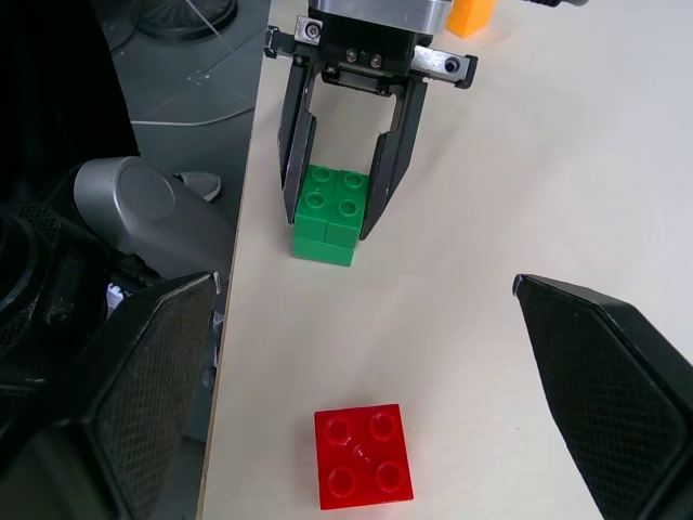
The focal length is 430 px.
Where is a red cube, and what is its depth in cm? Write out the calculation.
Pixel: (363, 455)
Edges: (317, 461), (407, 452)
Apparent size = √((407 - 317)² + (461 - 452)²) = 90 px
Real size ≈ 3.1 cm
Distance from the camera = focal length × real size / apparent size = 430 × 3.1 / 90 = 14.8 cm
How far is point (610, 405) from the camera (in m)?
0.068
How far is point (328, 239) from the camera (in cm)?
21.6
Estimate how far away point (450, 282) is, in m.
0.236
